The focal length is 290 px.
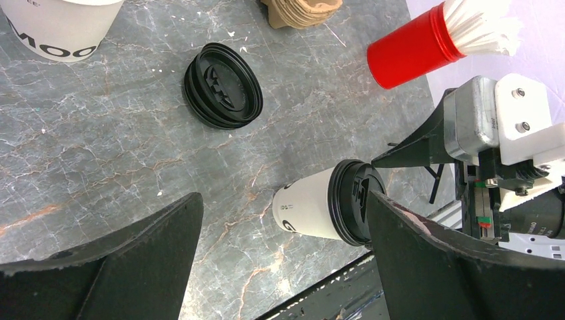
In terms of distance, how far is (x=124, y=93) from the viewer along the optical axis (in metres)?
0.283

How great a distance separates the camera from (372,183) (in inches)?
12.19

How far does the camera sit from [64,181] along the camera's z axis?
240 millimetres

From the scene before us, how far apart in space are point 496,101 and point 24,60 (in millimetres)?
342

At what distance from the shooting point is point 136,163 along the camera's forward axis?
278 mm

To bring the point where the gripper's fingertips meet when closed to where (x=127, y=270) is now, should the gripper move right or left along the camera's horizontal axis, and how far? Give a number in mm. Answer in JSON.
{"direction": "left", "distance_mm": 42}

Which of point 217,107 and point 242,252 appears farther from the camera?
point 242,252

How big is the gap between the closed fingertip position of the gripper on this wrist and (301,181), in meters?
0.199

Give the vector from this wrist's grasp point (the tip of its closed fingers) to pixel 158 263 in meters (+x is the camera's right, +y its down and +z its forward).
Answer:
(-0.041, 0.016, -0.052)

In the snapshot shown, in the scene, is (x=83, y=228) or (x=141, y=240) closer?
(x=141, y=240)

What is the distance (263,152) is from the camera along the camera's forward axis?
37.8cm

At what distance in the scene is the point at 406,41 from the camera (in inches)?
20.90

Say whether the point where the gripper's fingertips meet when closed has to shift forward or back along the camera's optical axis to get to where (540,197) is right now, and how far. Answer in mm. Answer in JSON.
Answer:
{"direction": "forward", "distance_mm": 41}

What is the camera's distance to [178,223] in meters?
0.115

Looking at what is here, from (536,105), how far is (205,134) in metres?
0.288

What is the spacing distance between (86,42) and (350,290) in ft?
1.435

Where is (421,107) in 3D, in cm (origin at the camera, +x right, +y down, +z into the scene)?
(33.5, -13.4, 71.5)

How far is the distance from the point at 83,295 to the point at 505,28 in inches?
23.15

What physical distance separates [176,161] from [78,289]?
25.6 cm

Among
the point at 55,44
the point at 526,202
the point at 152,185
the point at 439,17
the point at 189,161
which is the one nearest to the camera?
the point at 526,202

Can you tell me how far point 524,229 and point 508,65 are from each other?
0.648m

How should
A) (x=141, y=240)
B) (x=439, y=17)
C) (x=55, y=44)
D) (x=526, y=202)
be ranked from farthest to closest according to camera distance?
1. (x=439, y=17)
2. (x=55, y=44)
3. (x=526, y=202)
4. (x=141, y=240)

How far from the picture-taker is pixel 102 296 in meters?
0.068

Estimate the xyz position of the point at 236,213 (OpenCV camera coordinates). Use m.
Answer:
(-0.059, 0.061, 0.336)

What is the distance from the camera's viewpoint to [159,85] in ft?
1.008

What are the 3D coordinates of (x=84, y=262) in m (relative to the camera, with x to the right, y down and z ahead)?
(-0.046, 0.023, 0.064)

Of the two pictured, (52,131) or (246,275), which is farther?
(246,275)
